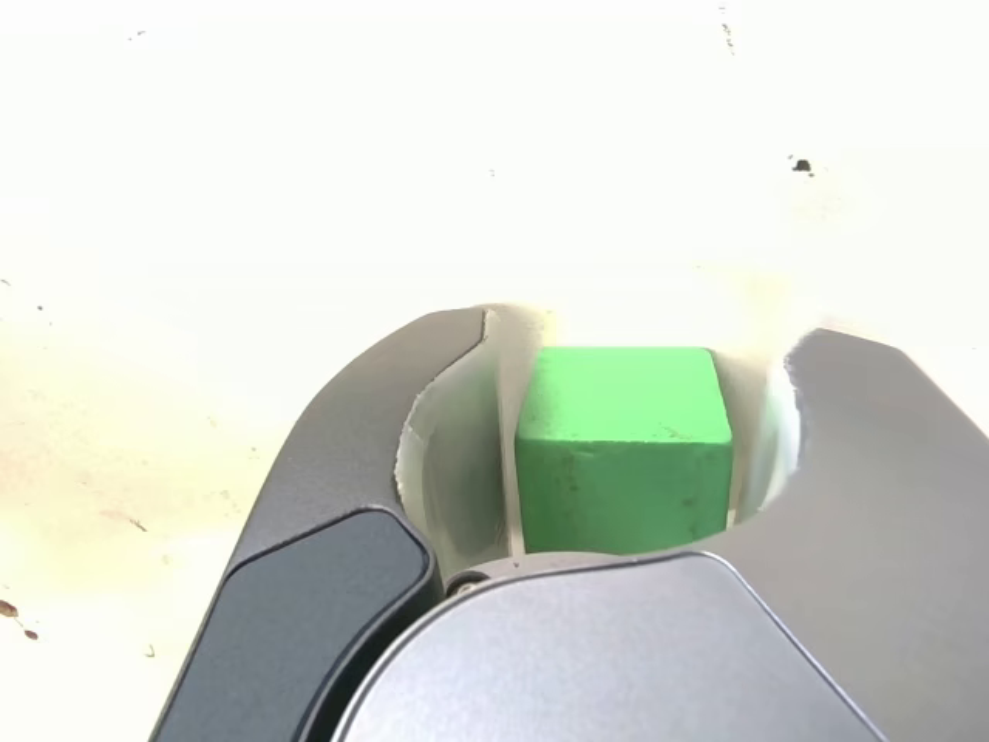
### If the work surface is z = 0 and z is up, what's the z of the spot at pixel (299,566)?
Approx. 8.9cm

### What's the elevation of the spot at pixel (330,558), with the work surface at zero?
Approx. 8.8cm

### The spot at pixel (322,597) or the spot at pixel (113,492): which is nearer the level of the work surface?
The spot at pixel (113,492)

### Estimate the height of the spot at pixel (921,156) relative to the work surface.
Approx. 0.0cm

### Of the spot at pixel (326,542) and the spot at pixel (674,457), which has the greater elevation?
The spot at pixel (326,542)

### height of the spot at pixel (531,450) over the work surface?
Approx. 4.0cm

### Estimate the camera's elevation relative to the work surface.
Approx. 13.4cm

